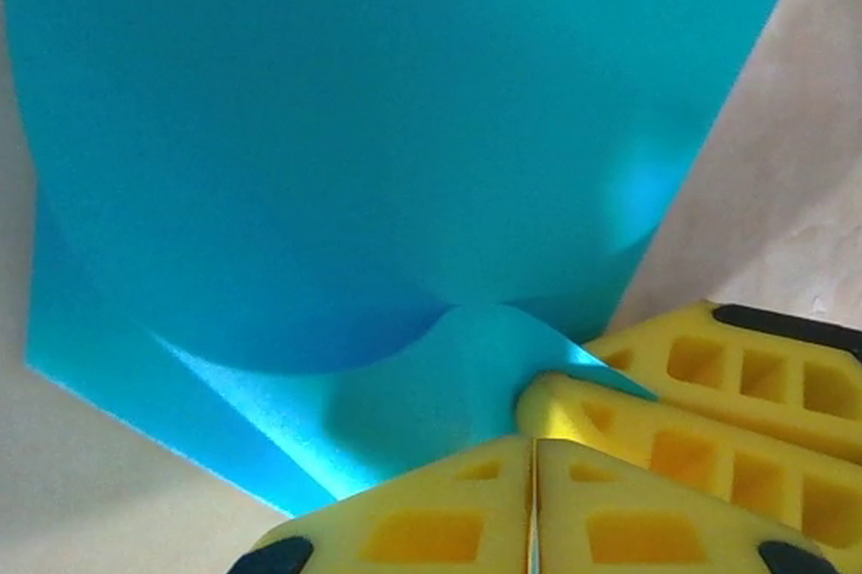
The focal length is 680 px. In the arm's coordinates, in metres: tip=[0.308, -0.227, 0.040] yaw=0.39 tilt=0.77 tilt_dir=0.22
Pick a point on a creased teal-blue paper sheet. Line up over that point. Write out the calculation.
Creased teal-blue paper sheet: pixel (376, 77)
Where the gripper would land: (458, 402)
Error right in the picture ≈ -0.003 m
Error up in the picture ≈ 0.052 m
Picture right, in the arm's axes = (cos(yaw), sin(yaw)) = (cos(0.39), sin(0.39)) = (0.925, 0.380)
Picture up, in the arm's axes = (-sin(yaw), cos(yaw)) = (-0.380, 0.925)
Move = error right × picture right + error up × picture up = -0.003 × (0.925, 0.380) + 0.052 × (-0.380, 0.925) = (-0.023, 0.047) m
Target = tip + move = (0.308, -0.227) + (-0.023, 0.047) = (0.285, -0.180) m
Length of the move = √((-0.023)² + 0.047²) = 0.052 m
Lined up to begin with (within 0.02 m)? 0.052 ≥ 0.02, so no
